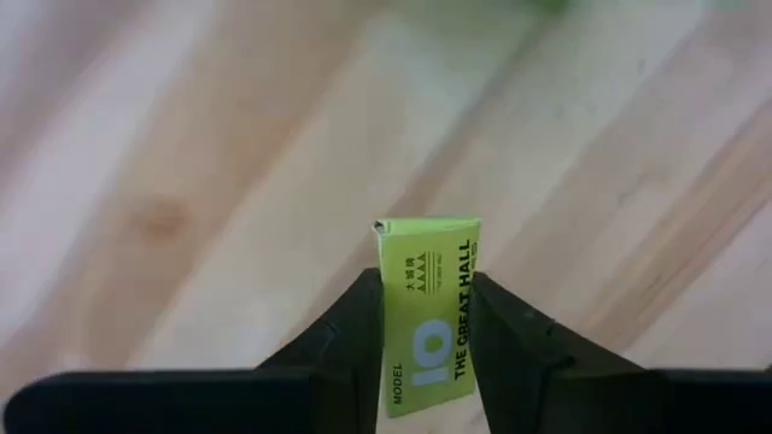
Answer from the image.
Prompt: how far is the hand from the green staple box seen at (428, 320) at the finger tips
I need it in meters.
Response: About 0.012 m

